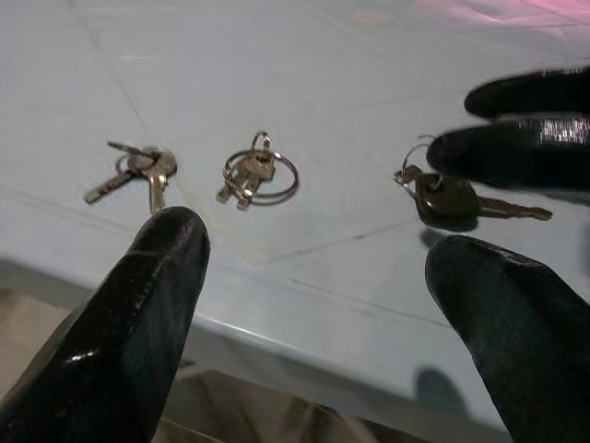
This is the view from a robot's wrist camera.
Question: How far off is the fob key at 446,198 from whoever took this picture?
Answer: Close to 0.201 m.

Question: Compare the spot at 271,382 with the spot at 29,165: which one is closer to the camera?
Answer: Closer: the spot at 271,382

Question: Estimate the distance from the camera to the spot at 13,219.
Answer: The depth is 0.179 m.

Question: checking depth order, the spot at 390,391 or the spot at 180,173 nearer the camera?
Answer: That's the spot at 390,391.

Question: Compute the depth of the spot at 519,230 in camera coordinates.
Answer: Around 0.199 m.

